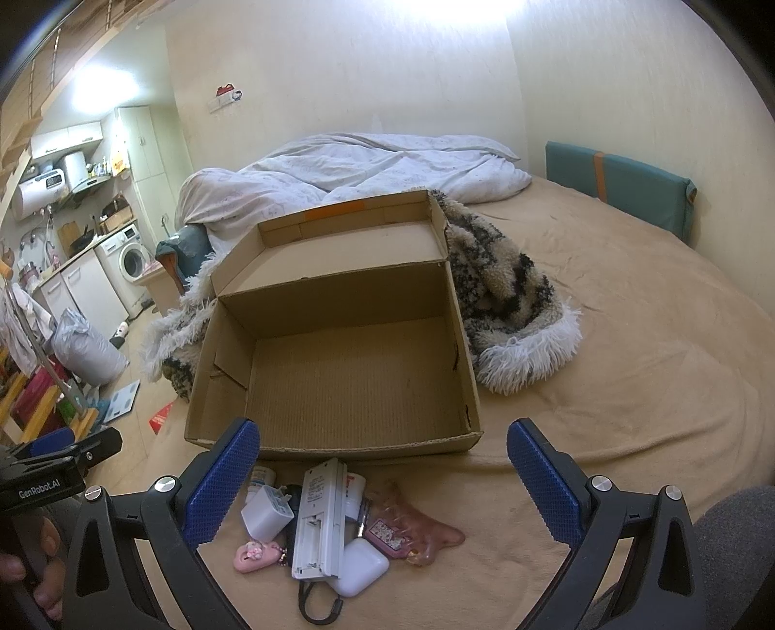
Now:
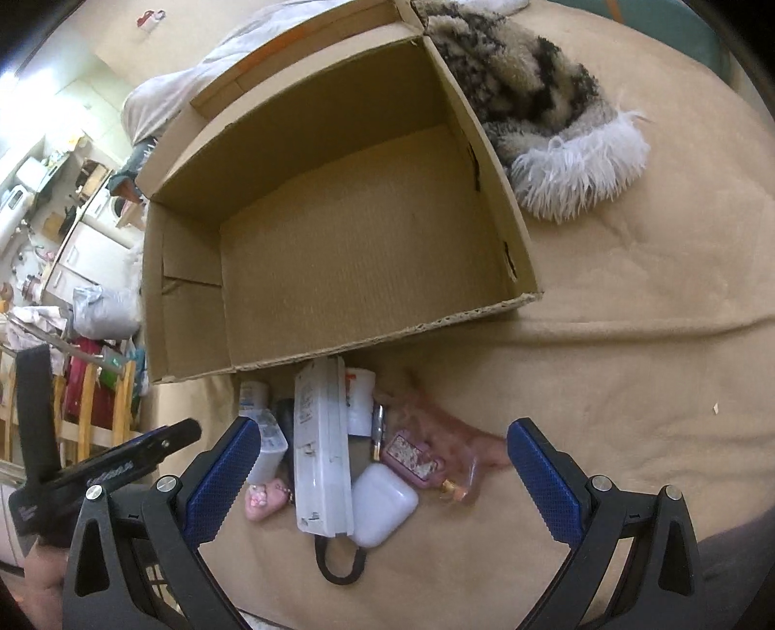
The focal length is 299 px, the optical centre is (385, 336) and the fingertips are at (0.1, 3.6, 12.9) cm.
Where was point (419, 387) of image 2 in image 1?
[397, 491]
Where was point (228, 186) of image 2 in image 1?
[279, 317]
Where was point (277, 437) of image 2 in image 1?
[286, 508]
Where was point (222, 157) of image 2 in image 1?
[287, 297]
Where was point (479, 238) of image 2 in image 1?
[450, 401]
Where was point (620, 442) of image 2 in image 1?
[536, 531]
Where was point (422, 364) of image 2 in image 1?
[400, 478]
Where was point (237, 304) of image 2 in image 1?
[258, 408]
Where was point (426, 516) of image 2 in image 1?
[393, 577]
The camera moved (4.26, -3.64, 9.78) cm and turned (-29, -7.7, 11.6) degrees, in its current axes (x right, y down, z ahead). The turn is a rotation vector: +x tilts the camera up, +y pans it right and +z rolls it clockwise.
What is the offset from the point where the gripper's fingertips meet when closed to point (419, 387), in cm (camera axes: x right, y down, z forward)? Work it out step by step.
Match in image 1: (397, 491)
Lens distortion: too large to triangulate
Depth by eye ≈ 19.8 cm
Right of the camera = (x - centre x) · depth / focal length = (419 - 385) · 19.8 / 299 = 2.3 cm
Down from the camera = (y - centre y) · depth / focal length = (387 - 336) · 19.8 / 299 = 3.4 cm
Offset = (right, down, depth) - fingertips = (2.3, 3.4, 19.8) - (0.1, 3.6, 12.9) = (2.2, -0.2, 6.9) cm
Between the fingers? no
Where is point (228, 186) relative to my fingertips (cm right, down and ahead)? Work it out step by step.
Match in image 1: (279, 317)
Lens distortion: too large to triangulate
Depth by eye ≈ 23.3 cm
Right of the camera ≈ -15.1 cm
Down from the camera ≈ -14.5 cm
Offset = (right, down, depth) - fingertips = (-15.1, -14.5, 23.3) - (0.1, 3.6, 12.9) = (-15.2, -18.1, 10.4) cm
Between the fingers? no
